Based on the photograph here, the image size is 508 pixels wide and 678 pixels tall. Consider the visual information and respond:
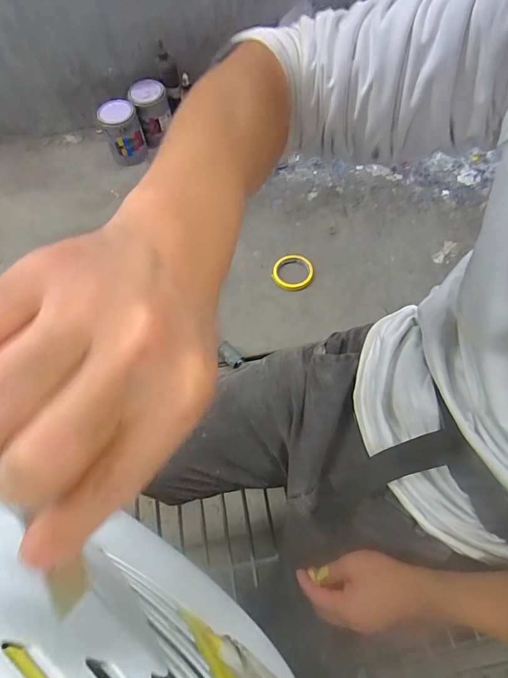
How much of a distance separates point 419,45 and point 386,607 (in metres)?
0.490

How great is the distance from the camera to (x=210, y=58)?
1.170 meters

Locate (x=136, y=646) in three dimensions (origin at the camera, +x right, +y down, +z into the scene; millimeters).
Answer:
(-57, 149, 194)

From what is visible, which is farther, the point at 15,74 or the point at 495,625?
the point at 15,74

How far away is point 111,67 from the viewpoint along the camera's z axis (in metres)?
1.166

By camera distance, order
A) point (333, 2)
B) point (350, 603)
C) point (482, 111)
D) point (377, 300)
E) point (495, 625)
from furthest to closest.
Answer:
point (333, 2)
point (377, 300)
point (350, 603)
point (495, 625)
point (482, 111)

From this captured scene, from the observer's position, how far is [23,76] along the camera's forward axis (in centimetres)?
115.4

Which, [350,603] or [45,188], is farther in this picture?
[45,188]

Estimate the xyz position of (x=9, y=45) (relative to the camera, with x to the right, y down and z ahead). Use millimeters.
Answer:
(-645, -774, 1065)

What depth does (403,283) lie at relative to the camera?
929 mm

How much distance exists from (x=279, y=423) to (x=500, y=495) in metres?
0.255

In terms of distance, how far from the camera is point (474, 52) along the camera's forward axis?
226mm

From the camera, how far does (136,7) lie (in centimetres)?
102.0

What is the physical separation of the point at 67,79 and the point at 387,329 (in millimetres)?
1242

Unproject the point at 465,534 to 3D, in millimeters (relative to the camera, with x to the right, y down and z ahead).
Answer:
(216, 200, 413)

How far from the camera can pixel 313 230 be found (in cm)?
102.8

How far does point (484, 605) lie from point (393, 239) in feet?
2.654

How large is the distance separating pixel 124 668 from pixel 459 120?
346 mm

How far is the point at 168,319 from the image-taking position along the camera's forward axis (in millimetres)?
131

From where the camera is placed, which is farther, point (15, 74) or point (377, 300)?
point (15, 74)

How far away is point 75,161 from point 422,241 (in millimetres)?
979

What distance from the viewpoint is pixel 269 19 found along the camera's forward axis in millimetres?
1121

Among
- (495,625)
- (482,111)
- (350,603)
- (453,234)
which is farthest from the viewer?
(453,234)
